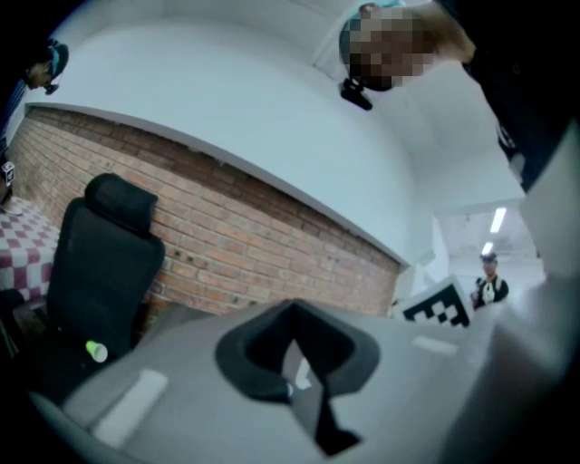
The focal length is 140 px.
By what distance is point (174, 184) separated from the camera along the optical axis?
0.469 metres

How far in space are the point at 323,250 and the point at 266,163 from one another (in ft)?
1.805

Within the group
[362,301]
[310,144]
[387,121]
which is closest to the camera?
[310,144]

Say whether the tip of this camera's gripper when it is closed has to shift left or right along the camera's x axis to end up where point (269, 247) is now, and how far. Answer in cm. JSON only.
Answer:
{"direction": "left", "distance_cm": 10.8}

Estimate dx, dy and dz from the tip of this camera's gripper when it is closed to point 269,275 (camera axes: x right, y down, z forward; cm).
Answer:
(-10.9, 15.2, 52.4)

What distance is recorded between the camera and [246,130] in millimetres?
492

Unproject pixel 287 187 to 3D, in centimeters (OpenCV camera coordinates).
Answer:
(-1.3, -20.2, 59.7)

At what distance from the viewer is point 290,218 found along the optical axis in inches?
27.69

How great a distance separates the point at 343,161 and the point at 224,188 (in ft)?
2.202

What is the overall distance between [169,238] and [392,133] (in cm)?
233.2

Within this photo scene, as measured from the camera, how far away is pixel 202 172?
1.721 feet

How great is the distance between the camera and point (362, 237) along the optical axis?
963 mm

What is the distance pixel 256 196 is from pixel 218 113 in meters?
0.413

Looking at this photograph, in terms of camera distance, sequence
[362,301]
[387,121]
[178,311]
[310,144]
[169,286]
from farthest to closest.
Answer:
[387,121] → [362,301] → [310,144] → [169,286] → [178,311]

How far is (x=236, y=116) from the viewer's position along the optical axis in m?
0.471

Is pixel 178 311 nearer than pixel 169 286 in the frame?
Yes

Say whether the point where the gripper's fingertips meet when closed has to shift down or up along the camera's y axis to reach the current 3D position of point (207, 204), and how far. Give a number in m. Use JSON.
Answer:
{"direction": "up", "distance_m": 0.173}

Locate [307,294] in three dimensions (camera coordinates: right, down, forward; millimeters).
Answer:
(94, 345, 720)

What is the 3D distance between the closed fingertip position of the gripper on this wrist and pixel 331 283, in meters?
0.778

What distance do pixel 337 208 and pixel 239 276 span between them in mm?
576

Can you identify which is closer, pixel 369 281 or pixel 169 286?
pixel 169 286

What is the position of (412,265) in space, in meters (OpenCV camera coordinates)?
(1.303, 0.364, 1.157)

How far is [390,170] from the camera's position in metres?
1.042

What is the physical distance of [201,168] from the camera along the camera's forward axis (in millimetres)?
522

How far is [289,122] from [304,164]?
247mm

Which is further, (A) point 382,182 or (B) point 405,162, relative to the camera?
(B) point 405,162

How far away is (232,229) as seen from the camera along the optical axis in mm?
575
